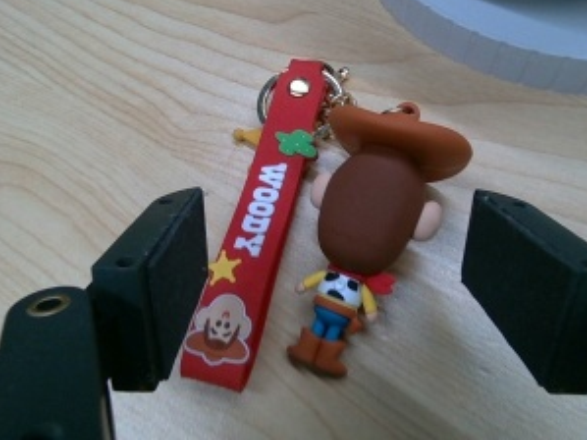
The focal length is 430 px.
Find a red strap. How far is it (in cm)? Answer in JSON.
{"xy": [228, 321], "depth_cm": 10.8}
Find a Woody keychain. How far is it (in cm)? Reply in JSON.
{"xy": [407, 152], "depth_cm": 11.1}
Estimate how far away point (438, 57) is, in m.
0.16
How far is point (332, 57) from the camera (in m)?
0.17
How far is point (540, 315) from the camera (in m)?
0.07
